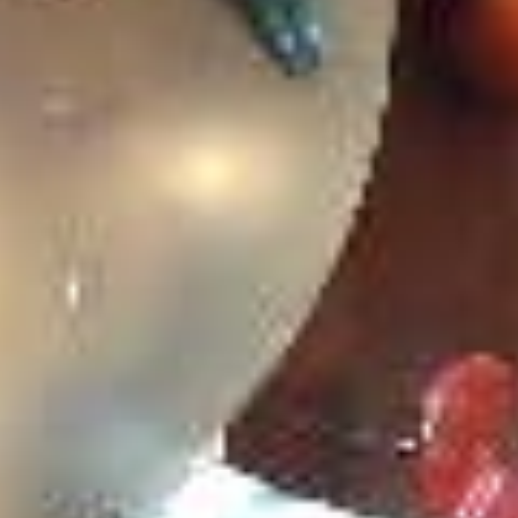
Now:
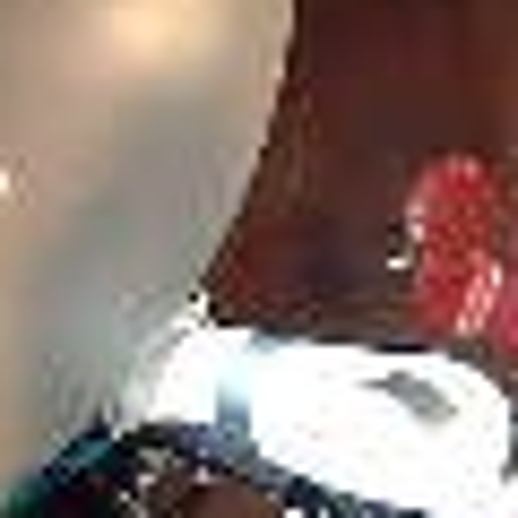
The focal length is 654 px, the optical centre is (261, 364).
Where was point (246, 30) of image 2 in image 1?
[316, 213]
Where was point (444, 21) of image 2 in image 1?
[492, 226]
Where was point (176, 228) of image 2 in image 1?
[214, 373]
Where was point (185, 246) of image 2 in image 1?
[218, 390]
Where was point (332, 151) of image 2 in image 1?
[361, 328]
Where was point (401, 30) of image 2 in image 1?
[450, 227]
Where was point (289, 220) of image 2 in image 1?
[309, 385]
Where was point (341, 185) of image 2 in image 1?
[364, 362]
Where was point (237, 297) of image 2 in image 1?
[252, 449]
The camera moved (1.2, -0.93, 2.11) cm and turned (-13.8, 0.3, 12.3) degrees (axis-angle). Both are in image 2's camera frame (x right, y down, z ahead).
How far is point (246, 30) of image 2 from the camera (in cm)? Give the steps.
Match in image 1: (316, 213)
Lens distortion: too large to triangulate
Depth ~ 49.7 cm
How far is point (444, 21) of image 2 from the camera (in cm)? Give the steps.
Match in image 1: (492, 226)
Lens distortion: too large to triangulate
Depth ~ 213.3 cm
